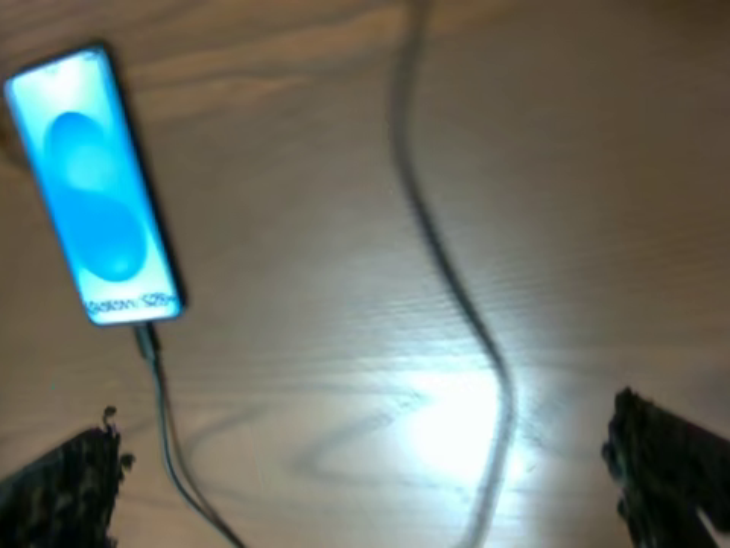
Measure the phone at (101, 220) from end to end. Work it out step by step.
Physical size: about 15.7 cm
Opposite edges: (53, 60), (132, 322)
Size in the image = sqrt((132 - 53)^2 + (322 - 60)^2) = 274 px
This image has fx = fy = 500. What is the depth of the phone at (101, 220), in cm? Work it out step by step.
Distance = focal length * physical size / size in the image = 500 * 15.7 / 274 = 28.6 cm
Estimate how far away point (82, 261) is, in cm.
30.7
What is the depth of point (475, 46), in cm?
22.2
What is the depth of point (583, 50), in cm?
21.1
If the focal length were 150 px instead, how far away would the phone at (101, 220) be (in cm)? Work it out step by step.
Distance = focal length * physical size / size in the image = 150 * 15.7 / 274 = 8.6 cm
